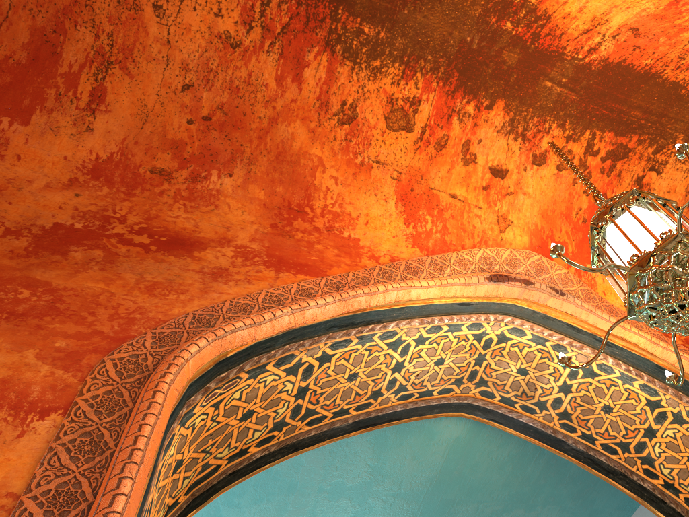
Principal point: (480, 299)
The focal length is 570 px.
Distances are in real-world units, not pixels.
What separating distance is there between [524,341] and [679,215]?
195 centimetres

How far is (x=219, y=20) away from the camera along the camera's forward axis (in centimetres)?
342

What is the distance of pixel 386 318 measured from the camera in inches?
133

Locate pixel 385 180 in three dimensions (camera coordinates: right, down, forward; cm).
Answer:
(-67, -80, 386)

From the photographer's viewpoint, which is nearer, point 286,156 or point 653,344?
point 286,156

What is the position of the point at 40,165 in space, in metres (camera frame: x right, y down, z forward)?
(-2.34, -0.71, 3.01)

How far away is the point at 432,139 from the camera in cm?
400

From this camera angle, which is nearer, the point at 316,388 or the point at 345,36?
the point at 316,388

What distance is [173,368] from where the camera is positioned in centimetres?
217

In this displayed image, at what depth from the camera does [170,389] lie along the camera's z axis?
212 cm

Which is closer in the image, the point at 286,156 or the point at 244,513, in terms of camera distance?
the point at 286,156

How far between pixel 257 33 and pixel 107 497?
287 centimetres

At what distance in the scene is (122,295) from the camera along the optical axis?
2.53 m

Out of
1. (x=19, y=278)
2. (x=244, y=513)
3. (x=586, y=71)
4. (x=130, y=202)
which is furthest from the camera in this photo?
(x=244, y=513)

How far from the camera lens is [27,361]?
2065mm

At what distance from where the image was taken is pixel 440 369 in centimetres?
403

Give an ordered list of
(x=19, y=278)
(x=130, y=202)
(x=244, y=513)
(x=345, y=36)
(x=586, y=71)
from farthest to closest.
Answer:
(x=244, y=513), (x=586, y=71), (x=345, y=36), (x=130, y=202), (x=19, y=278)

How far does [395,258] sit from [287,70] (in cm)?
137

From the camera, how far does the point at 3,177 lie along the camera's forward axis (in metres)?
2.88

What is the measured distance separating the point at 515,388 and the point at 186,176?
2.62 meters

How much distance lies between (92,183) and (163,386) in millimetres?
1669

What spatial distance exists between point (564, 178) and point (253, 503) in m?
3.54

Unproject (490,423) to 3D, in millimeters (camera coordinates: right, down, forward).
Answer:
(76, 974, 4500)
